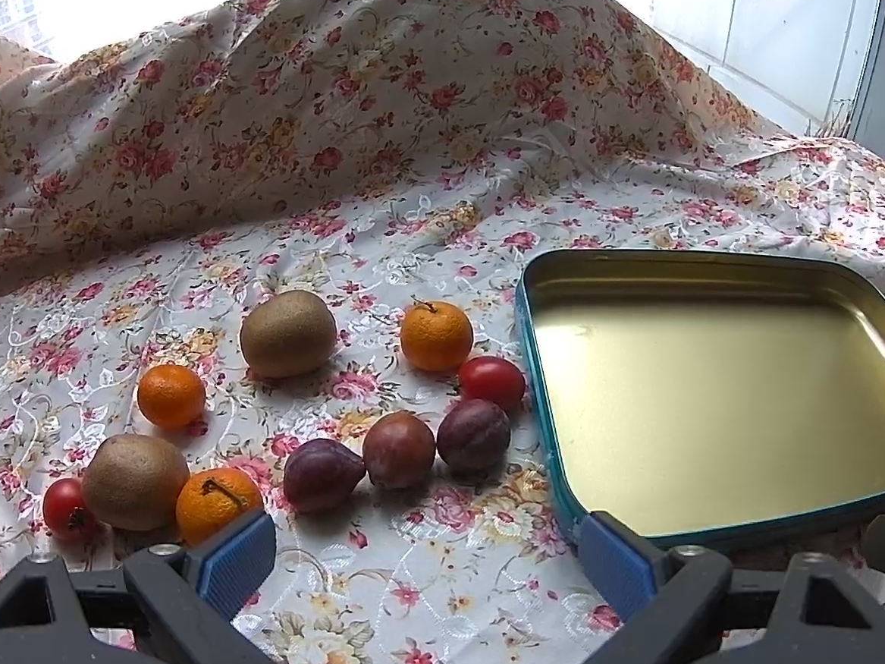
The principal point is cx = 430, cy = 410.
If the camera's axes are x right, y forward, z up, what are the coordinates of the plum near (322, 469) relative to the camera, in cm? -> (-5.0, 25.7, -3.8)
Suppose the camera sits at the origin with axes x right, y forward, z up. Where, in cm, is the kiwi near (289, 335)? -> (-8.1, 31.4, 2.9)
